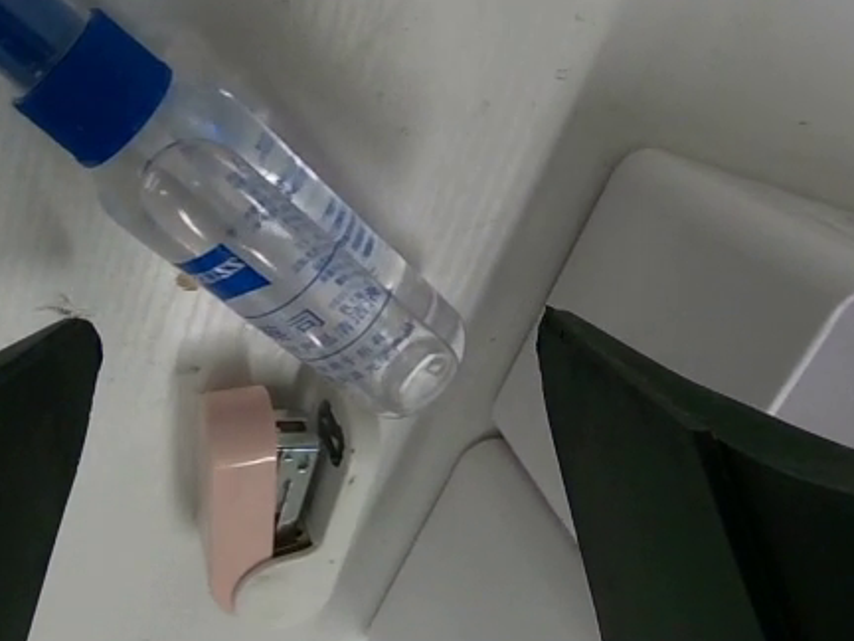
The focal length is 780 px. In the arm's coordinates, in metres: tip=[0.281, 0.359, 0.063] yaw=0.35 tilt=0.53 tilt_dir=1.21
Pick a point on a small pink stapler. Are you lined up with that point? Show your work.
Small pink stapler: at (252, 505)
Spot straight below the gripper: (309, 322)
Offset right in the image ≈ -0.013 m
Offset up in the image ≈ -0.053 m
Image right, in the arm's axes = (cos(yaw), sin(yaw)) = (cos(0.35), sin(0.35)) = (0.939, 0.343)
Image up, in the arm's axes = (-sin(yaw), cos(yaw)) = (-0.343, 0.939)
Move = offset right · image right + offset up · image up = -0.013 · (0.939, 0.343) + (-0.053) · (-0.343, 0.939) = (0.006, -0.054) m
New position = tip + move = (0.281, 0.359) + (0.006, -0.054) = (0.287, 0.305) m
Distance to move = √(0.006² + (-0.054)²) = 0.054 m
Lined up (within 0.02 m)? 0.054 ≥ 0.02, so no
